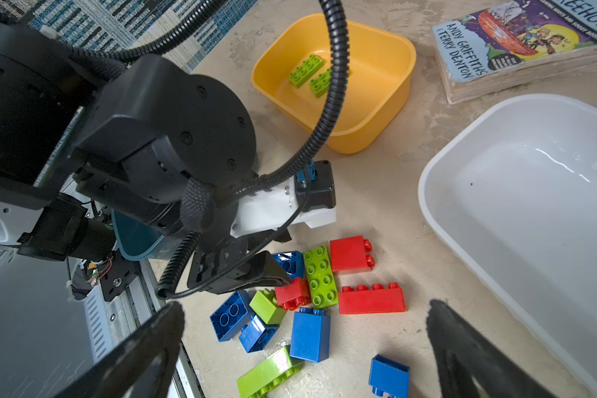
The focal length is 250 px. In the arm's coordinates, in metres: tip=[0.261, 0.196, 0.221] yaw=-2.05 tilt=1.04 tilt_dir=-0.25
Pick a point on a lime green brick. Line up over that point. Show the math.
Lime green brick: pixel (318, 268)
Going straight down, the gripper lands at: (379, 332)
Gap right in the image ≈ -0.062 m
Gap up in the image ≈ 0.063 m
Image right, in the arm's axes = (cos(yaw), sin(yaw)) = (cos(-2.05), sin(-2.05)) = (-0.461, -0.887)
Image up, in the arm's axes = (-sin(yaw), cos(yaw)) = (0.887, -0.461)
Move = gap right · image right + gap up · image up = -0.062 · (-0.461, -0.887) + 0.063 · (0.887, -0.461) = (0.084, 0.026) m
Goal = tip + move = (0.261, 0.196) + (0.084, 0.026) = (0.345, 0.222) m
Length of the move = √(0.084² + 0.026²) = 0.088 m
Already lined up (within 0.02 m)? 0.088 ≥ 0.02, so no
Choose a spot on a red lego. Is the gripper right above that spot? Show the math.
Red lego: pixel (365, 301)
Going straight down, the gripper lands at: (379, 332)
Gap right in the image ≈ -0.007 m
Gap up in the image ≈ 0.026 m
Image right, in the arm's axes = (cos(yaw), sin(yaw)) = (cos(-2.05), sin(-2.05)) = (-0.461, -0.887)
Image up, in the arm's axes = (-sin(yaw), cos(yaw)) = (0.887, -0.461)
Move = gap right · image right + gap up · image up = -0.007 · (-0.461, -0.887) + 0.026 · (0.887, -0.461) = (0.026, -0.006) m
Goal = tip + move = (0.261, 0.196) + (0.026, -0.006) = (0.287, 0.190) m
Length of the move = √(0.026² + (-0.006)²) = 0.027 m
Lined up (within 0.02 m)? 0.027 ≥ 0.02, so no
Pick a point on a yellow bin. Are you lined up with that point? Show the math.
Yellow bin: pixel (382, 54)
Going straight down, the gripper lands at: (379, 332)
Gap right in the image ≈ 0.058 m
Gap up in the image ≈ 0.335 m
Image right, in the arm's axes = (cos(yaw), sin(yaw)) = (cos(-2.05), sin(-2.05)) = (-0.461, -0.887)
Image up, in the arm's axes = (-sin(yaw), cos(yaw)) = (0.887, -0.461)
Move = gap right · image right + gap up · image up = 0.058 · (-0.461, -0.887) + 0.335 · (0.887, -0.461) = (0.270, -0.206) m
Goal = tip + move = (0.261, 0.196) + (0.270, -0.206) = (0.531, -0.010) m
Length of the move = √(0.270² + (-0.206)²) = 0.340 m
Lined up (within 0.02 m)? 0.340 ≥ 0.02, so no
